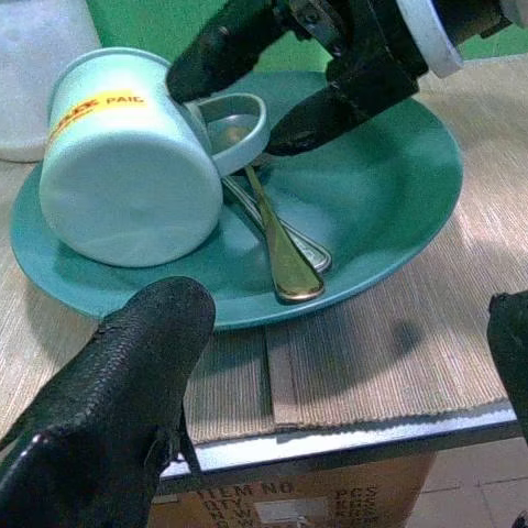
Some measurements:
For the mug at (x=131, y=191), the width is 7.3 cm.
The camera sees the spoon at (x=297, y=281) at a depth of 17.7 cm.
